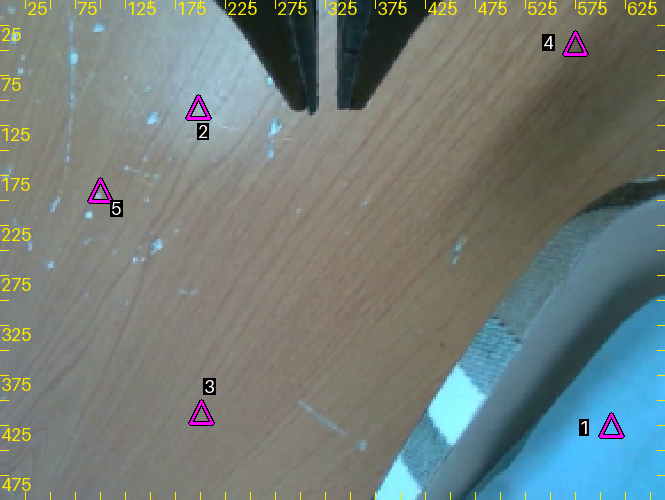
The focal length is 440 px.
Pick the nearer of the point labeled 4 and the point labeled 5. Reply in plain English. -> Depth-wise, of the point labeled 4 and the point labeled 5, the nearer is the point labeled 4.
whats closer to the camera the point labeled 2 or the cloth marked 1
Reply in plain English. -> Between the point labeled 2 and the cloth marked 1, the one more in the foreground is the cloth marked 1.
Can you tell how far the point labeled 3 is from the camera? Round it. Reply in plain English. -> The camera is separated from the point labeled 3 by 21 centimetres.
